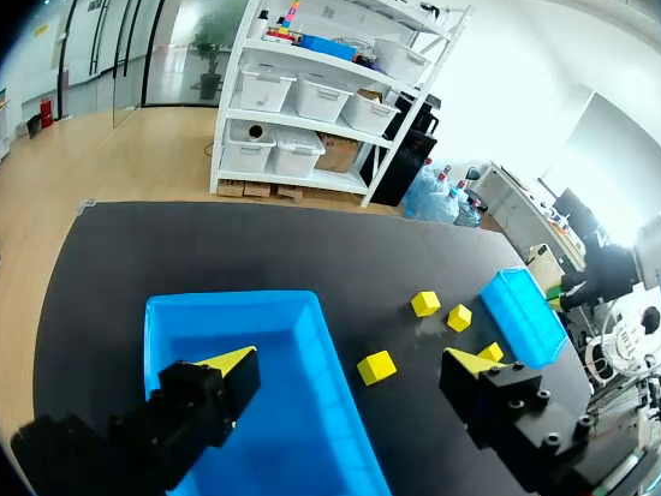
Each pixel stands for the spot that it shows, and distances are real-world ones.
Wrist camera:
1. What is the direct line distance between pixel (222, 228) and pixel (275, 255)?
9.3 centimetres
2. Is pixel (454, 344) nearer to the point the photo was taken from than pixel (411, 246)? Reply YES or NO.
YES
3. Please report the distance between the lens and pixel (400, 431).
23.4 centimetres
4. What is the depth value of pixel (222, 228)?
35.9 centimetres
